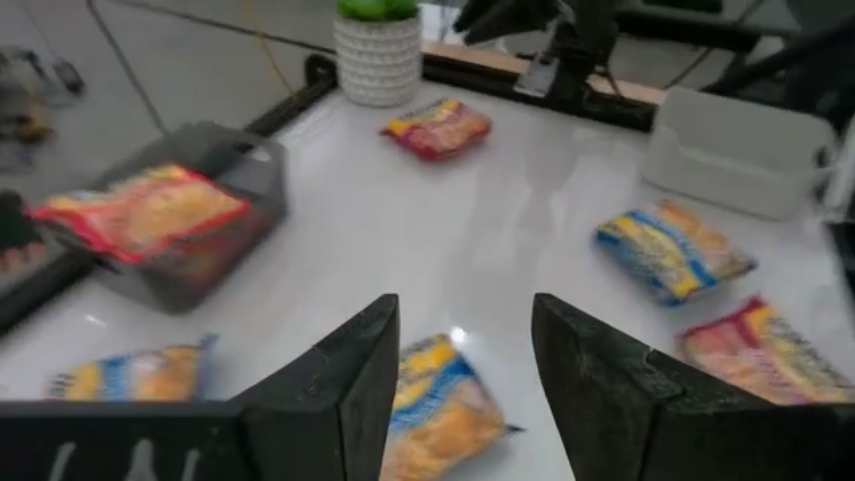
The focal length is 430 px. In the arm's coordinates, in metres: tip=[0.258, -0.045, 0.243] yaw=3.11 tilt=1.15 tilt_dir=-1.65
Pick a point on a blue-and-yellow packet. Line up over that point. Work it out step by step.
Blue-and-yellow packet: pixel (663, 242)
Where the gripper would land: below the image
Error right in the image: about 0.253 m
Error up in the image: about 0.261 m
Image right, in the arm's axes = (cos(yaw), sin(yaw)) = (cos(3.11), sin(3.11)) = (-1.000, 0.032)
Image up, in the arm's axes = (-sin(yaw), cos(yaw)) = (-0.032, -1.000)
Move = error right * image right + error up * image up = 0.253 * (-1.000, 0.032) + 0.261 * (-0.032, -1.000) = (-0.261, -0.253) m
Goal = tip + move = (0.258, -0.045) + (-0.261, -0.253) = (-0.003, -0.298) m
Distance to move = sqrt((-0.261)^2 + (-0.253)^2) = 0.363 m
Already lined up (within 0.02 m)? 0.363 >= 0.02, so no
